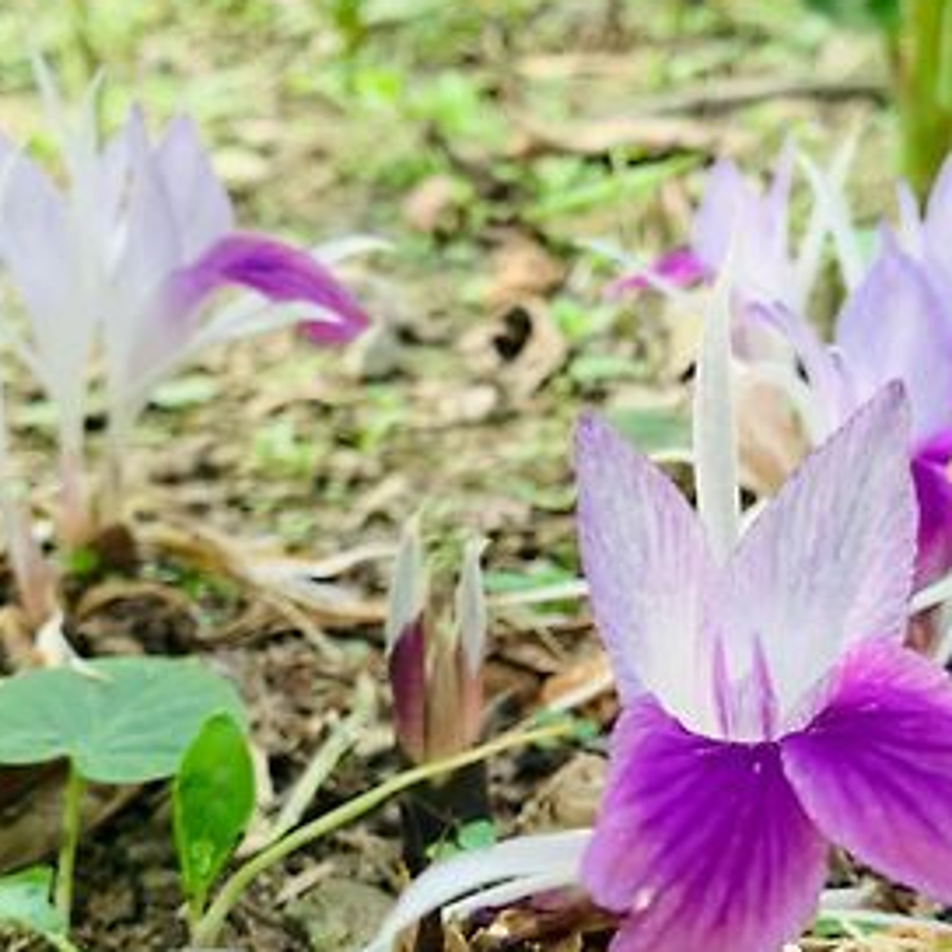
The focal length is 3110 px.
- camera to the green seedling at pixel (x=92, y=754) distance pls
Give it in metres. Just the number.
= 0.38
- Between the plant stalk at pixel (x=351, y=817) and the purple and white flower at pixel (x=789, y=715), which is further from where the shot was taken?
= plant stalk
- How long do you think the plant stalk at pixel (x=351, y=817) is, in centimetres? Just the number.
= 5
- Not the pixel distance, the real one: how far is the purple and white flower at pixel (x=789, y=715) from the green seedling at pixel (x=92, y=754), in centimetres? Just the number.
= 13
